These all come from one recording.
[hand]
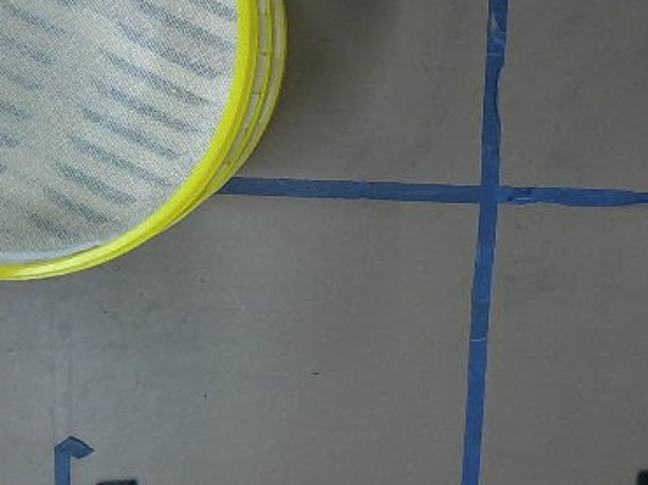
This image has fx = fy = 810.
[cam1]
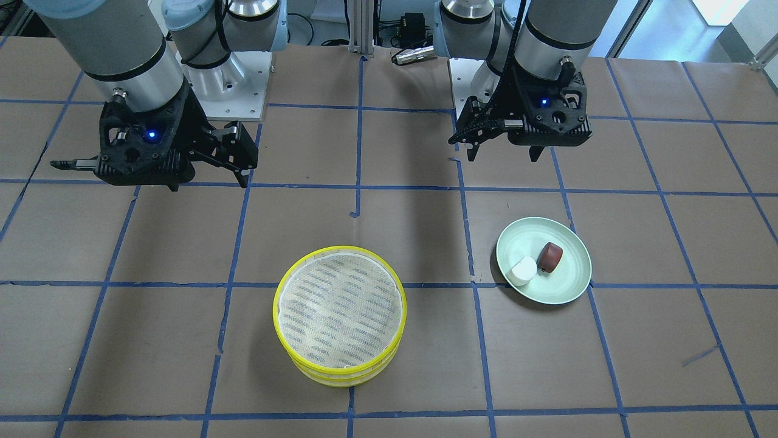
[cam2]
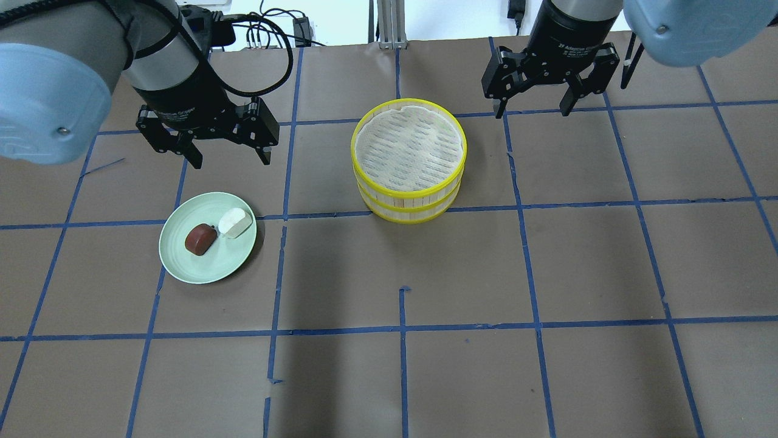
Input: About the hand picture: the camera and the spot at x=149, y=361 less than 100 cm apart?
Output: yes
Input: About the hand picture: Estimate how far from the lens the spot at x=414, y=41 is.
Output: 43.0 cm.
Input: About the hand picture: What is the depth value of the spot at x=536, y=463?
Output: Somewhere near 47.3 cm.
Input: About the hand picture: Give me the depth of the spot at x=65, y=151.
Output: Around 36.2 cm.
